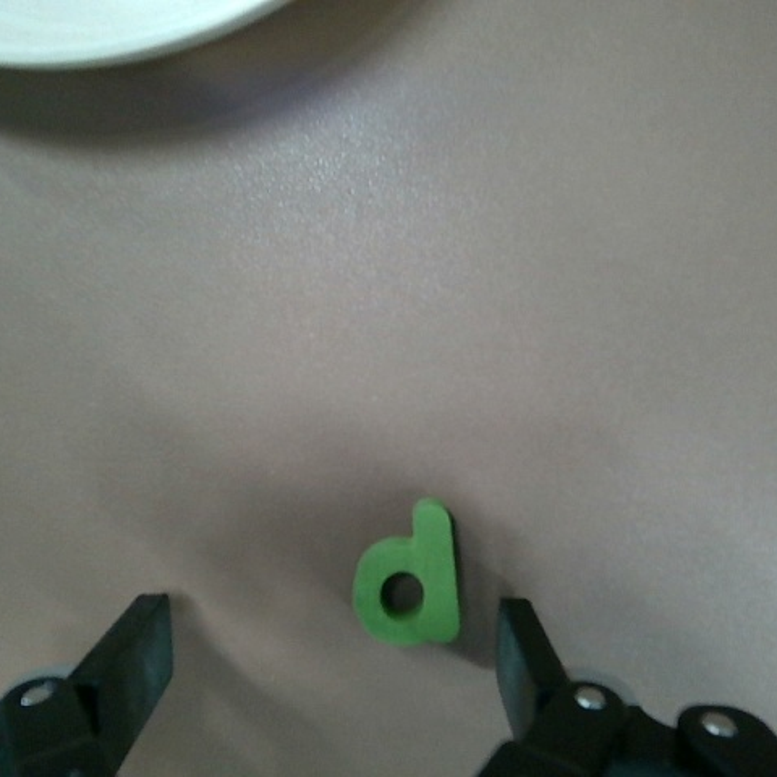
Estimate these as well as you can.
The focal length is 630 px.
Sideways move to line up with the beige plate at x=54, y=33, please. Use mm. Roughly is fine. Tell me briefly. About 61 mm left.
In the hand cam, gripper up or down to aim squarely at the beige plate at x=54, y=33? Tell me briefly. Needs to go up.
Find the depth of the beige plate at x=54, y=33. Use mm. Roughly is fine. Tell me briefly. Around 135 mm.
